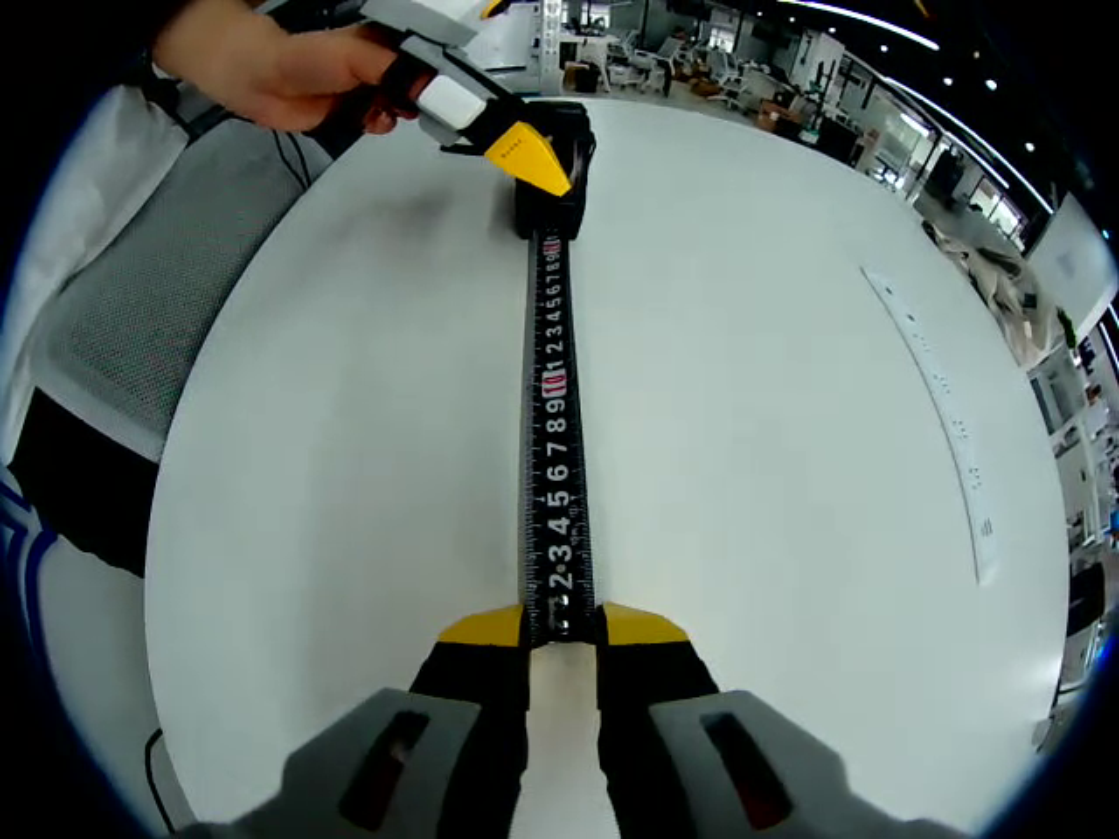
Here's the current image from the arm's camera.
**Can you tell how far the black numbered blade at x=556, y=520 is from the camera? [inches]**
Estimated at 4.9 in.

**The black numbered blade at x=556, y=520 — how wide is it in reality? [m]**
That'd be about 0.021 m.

